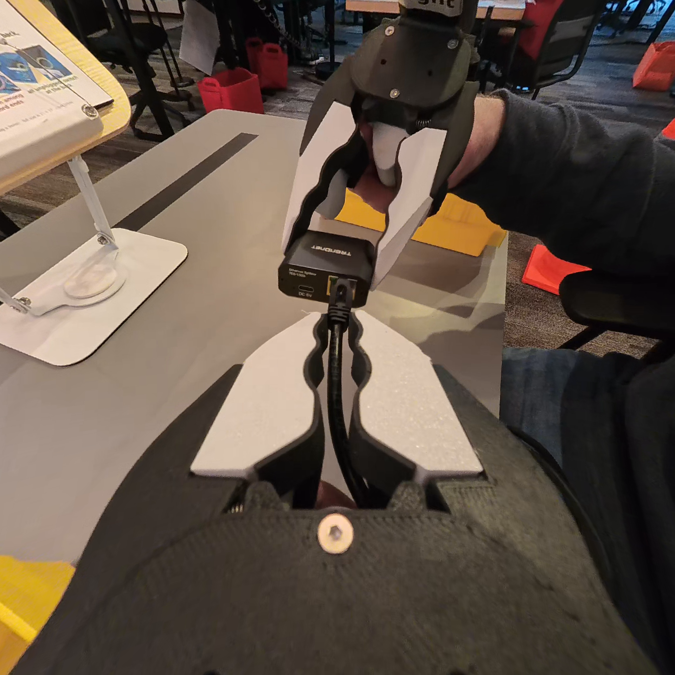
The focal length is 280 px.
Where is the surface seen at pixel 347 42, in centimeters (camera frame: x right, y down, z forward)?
(14.3, -420.9, 403.4)

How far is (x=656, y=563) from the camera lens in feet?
0.642

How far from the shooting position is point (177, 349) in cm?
33.6

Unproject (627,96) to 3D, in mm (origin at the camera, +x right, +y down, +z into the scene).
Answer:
(2826, -2353, 2761)

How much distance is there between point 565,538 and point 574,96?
4.280m

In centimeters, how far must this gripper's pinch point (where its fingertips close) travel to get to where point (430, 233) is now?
34.5

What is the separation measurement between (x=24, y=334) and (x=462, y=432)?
0.496 metres

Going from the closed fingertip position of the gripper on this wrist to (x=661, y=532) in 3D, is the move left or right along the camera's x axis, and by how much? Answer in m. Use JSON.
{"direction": "right", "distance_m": 0.225}

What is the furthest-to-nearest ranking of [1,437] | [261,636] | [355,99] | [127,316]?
[127,316] > [1,437] > [355,99] > [261,636]

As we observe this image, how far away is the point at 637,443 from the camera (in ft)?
0.755

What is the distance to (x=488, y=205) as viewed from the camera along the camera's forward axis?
279 mm

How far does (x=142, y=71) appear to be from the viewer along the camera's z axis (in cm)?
186.2

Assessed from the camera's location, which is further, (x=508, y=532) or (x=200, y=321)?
(x=200, y=321)

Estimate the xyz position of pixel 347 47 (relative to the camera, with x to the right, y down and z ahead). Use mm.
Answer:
(131, -3946, 3851)

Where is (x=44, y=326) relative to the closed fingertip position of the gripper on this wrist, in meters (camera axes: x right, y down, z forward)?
(-0.365, -0.003, 0.209)

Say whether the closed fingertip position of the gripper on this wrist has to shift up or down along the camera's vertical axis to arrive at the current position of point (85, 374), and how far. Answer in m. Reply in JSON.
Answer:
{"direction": "down", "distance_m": 0.052}

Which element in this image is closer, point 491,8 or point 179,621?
point 179,621

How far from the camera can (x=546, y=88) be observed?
2864 millimetres

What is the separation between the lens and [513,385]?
33.8 centimetres

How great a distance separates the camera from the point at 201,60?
2.737 metres

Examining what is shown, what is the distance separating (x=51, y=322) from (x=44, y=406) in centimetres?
11.9

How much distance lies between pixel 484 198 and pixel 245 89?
2.868 meters

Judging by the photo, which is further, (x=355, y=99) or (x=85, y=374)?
(x=85, y=374)

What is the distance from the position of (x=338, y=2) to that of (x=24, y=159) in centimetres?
697.5

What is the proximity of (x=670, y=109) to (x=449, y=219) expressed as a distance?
4.087 metres

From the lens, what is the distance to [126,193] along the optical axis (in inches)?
20.89

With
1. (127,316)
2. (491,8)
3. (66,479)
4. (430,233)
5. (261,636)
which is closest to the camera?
(261,636)
